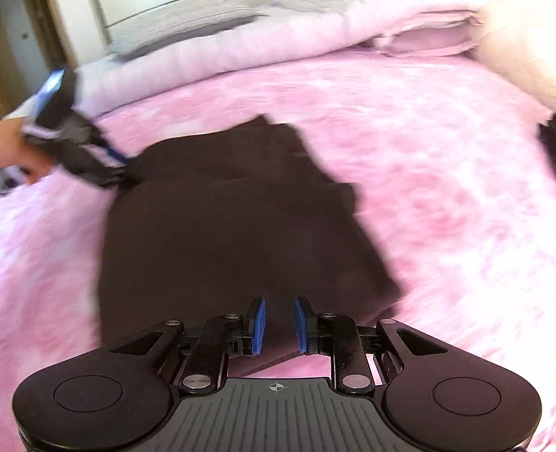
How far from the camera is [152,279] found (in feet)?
0.758

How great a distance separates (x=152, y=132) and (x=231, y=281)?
362 millimetres

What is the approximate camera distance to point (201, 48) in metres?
0.507

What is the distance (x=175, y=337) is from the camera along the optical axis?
76 mm

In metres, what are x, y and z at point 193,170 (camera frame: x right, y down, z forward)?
(-0.106, -0.071, 0.326)

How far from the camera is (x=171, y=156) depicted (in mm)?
352

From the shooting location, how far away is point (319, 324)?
0.097 m

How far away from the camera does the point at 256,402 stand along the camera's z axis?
48 mm

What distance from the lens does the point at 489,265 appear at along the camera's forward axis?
221mm

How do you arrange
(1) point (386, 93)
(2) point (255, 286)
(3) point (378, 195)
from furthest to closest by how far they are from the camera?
(1) point (386, 93) → (3) point (378, 195) → (2) point (255, 286)

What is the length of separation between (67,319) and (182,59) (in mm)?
559

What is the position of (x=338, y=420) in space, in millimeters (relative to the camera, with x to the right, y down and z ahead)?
(12, 38, 43)

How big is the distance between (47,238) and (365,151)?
1.618 ft

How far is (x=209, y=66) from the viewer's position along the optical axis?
1.752ft

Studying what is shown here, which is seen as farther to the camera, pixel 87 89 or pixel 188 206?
pixel 87 89

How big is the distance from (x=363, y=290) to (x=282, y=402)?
0.533 feet

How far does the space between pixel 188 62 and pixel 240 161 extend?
383 mm

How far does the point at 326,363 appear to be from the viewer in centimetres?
16.6

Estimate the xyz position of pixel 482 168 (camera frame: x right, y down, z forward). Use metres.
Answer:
(0.306, -0.091, 0.315)

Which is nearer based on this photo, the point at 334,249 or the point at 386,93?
the point at 334,249

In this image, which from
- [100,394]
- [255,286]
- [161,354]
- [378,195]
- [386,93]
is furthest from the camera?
[386,93]

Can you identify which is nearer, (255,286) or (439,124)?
(255,286)

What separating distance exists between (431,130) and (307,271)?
0.346 meters
